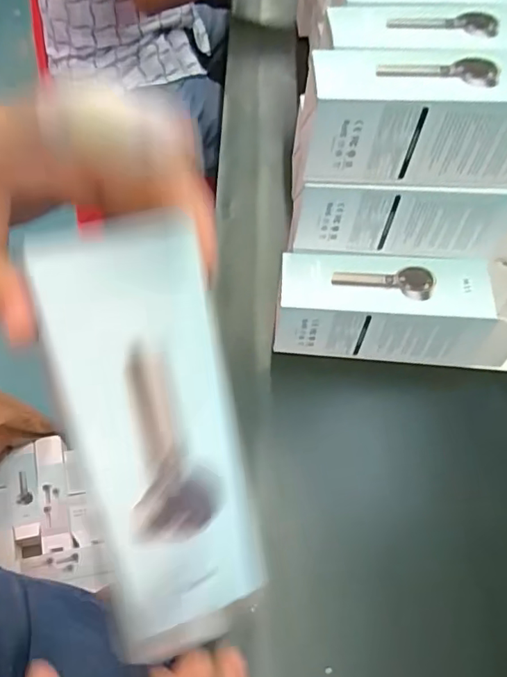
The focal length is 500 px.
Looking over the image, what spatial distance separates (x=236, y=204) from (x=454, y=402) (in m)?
0.304

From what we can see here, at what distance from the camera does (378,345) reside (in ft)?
1.424

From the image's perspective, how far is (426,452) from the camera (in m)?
0.433

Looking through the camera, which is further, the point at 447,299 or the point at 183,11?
the point at 183,11

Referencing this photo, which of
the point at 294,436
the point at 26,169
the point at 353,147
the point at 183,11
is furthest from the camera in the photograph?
the point at 183,11

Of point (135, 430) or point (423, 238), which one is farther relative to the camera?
point (423, 238)

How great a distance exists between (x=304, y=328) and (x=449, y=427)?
0.485ft

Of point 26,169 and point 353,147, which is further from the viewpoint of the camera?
point 353,147

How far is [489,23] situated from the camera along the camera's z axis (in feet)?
1.356

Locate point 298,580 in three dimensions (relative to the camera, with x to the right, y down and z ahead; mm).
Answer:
(40, 216, 424)

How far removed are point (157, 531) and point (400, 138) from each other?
0.304 m

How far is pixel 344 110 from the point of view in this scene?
354 millimetres

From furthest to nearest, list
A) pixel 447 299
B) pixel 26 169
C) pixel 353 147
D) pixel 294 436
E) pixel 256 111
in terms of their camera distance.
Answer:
1. pixel 256 111
2. pixel 294 436
3. pixel 447 299
4. pixel 353 147
5. pixel 26 169

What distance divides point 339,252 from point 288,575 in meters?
0.280

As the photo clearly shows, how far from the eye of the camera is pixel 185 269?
183 millimetres

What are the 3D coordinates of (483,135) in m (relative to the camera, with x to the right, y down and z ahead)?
(0.147, -0.127, 0.375)

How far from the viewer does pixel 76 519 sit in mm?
957

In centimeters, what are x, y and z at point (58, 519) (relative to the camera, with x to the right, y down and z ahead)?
(-40.3, 37.5, 96.1)

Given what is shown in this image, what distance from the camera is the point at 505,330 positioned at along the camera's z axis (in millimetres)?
417

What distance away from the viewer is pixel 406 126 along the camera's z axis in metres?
0.366

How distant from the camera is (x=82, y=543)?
93.9cm

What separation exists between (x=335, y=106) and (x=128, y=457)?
0.268 meters

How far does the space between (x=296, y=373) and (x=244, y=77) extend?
47.4 cm
